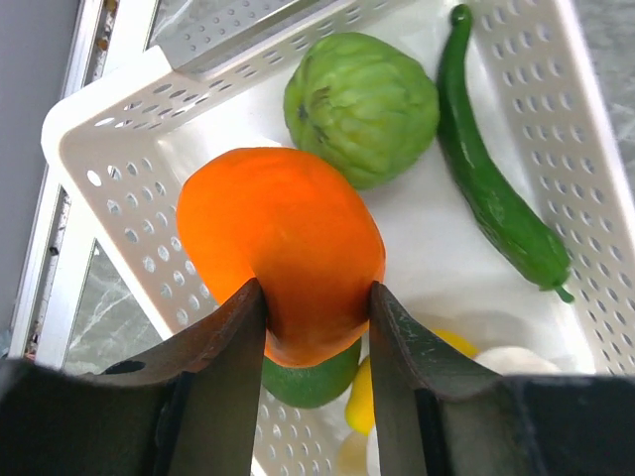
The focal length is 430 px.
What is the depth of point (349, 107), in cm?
17.8
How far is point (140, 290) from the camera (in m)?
0.183
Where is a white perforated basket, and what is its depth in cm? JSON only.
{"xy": [187, 104], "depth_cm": 21.4}
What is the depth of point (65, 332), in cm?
29.7
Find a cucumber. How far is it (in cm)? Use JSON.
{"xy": [528, 243], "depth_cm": 23.4}
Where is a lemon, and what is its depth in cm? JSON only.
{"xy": [359, 407], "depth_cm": 23.6}
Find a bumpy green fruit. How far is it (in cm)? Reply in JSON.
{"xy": [362, 104], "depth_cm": 17.7}
